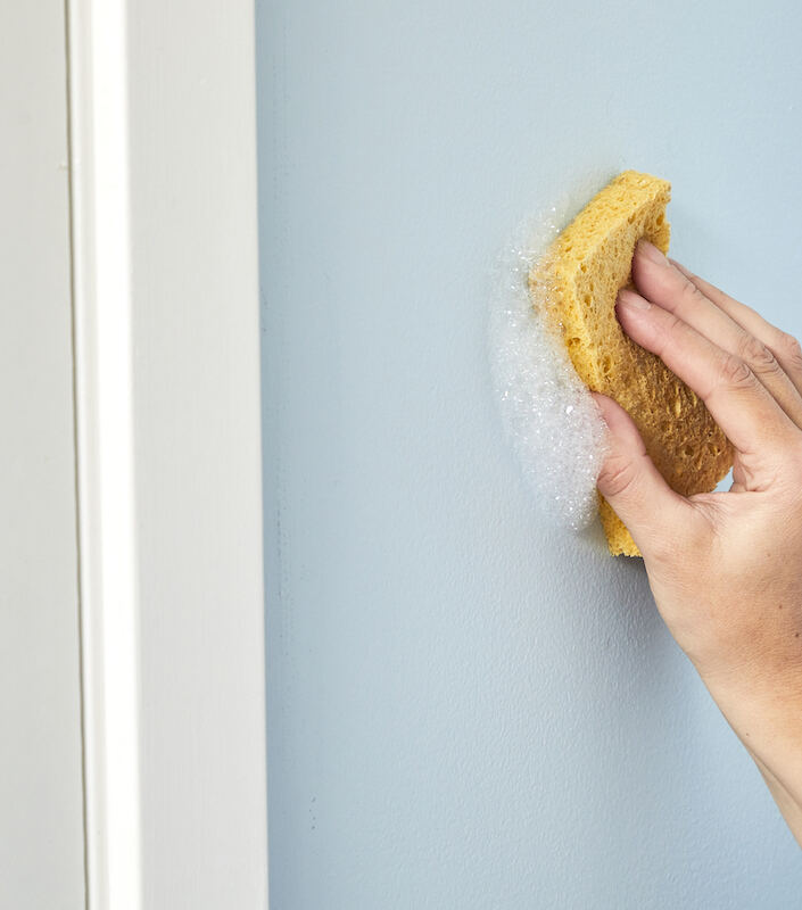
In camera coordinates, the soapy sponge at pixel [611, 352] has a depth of 484 millimeters.
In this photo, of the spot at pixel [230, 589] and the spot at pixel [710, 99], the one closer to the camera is the spot at pixel [230, 589].
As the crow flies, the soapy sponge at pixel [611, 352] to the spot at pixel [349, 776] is 162 millimeters.
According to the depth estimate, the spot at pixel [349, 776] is 445 millimeters from the camera.
